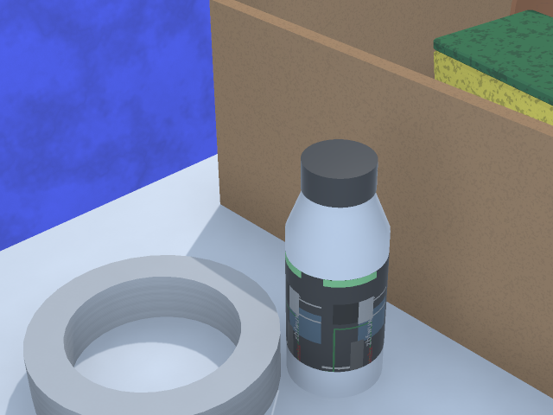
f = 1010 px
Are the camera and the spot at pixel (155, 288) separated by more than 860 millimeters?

No

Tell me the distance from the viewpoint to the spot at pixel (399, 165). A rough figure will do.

About 441 millimeters

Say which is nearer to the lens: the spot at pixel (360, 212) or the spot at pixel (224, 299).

The spot at pixel (360, 212)

